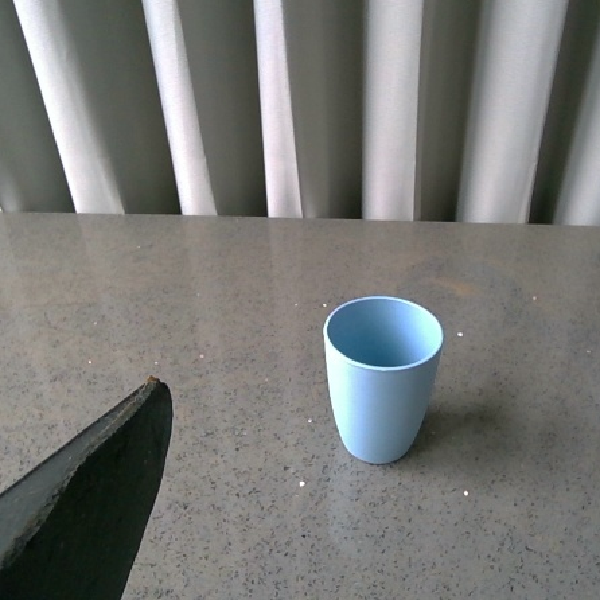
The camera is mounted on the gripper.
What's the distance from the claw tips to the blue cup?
22.2 cm
